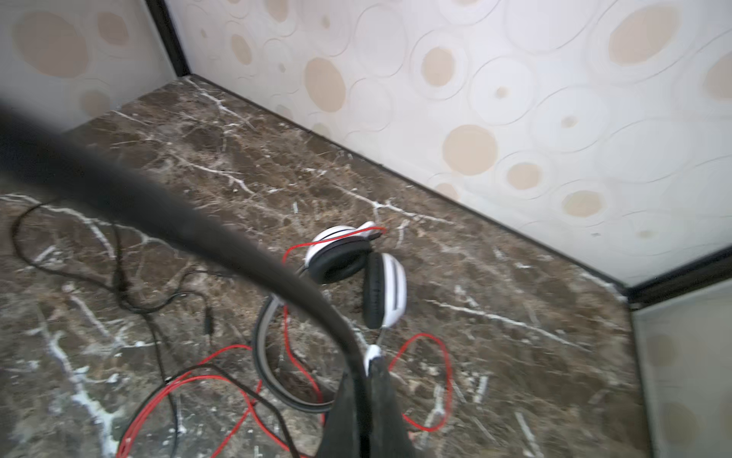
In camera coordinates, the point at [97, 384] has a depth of 30.6 cm.
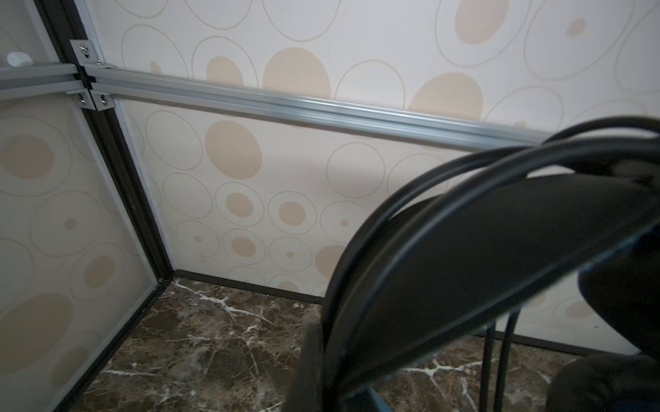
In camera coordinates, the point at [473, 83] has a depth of 31.7 cm.
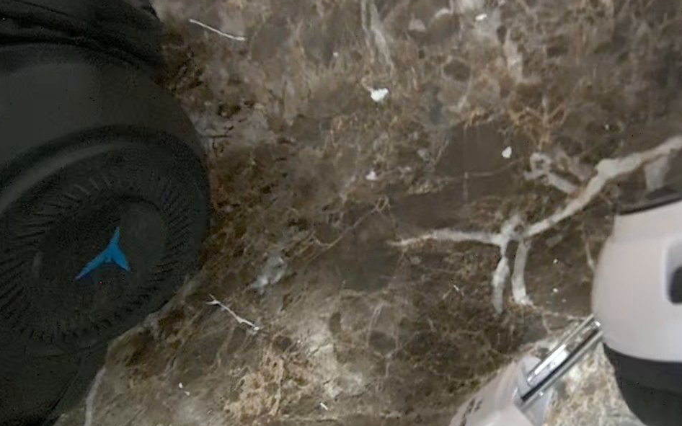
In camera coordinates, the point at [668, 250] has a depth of 9.6 cm.
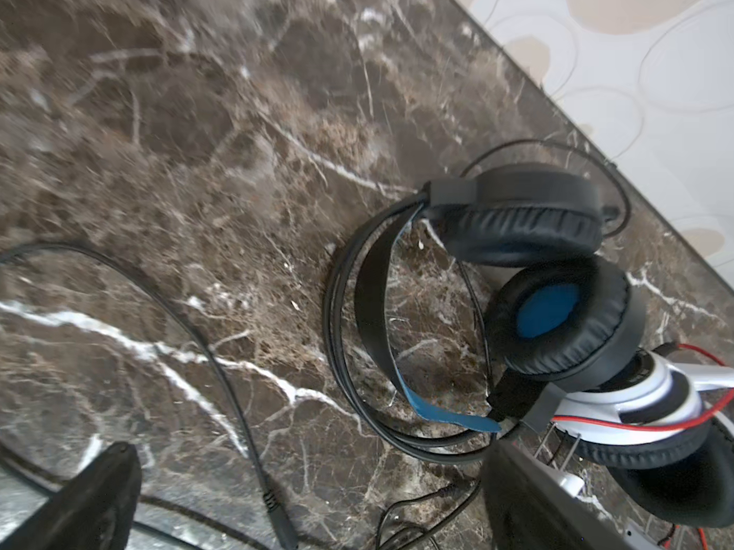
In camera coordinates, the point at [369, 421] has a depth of 26.1 cm.
